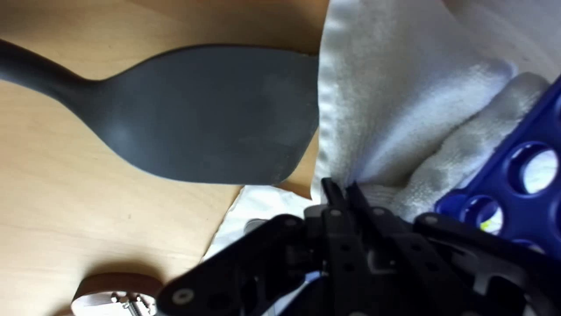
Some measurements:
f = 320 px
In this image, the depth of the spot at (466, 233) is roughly 11 cm.
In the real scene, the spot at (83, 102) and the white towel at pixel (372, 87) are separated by 13 cm, point to point.
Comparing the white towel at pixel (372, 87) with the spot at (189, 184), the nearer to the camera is the white towel at pixel (372, 87).
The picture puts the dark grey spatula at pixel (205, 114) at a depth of 16 cm.
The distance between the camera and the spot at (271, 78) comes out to 17 cm.
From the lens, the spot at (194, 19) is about 16 cm away.
